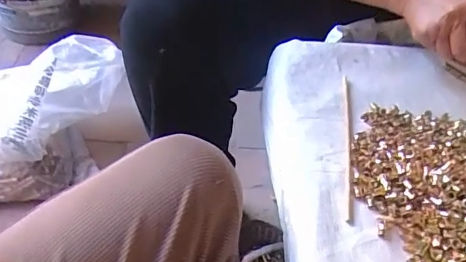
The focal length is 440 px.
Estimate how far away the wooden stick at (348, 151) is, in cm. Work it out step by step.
Edges: (346, 77), (350, 224)
True size ≈ 16.5 cm
Size in pixels = √((350 - 346)² + (224 - 77)²) = 147 px
Depth = focal length · true size / size in pixels = 440 · 16.5 / 147 = 49.4 cm
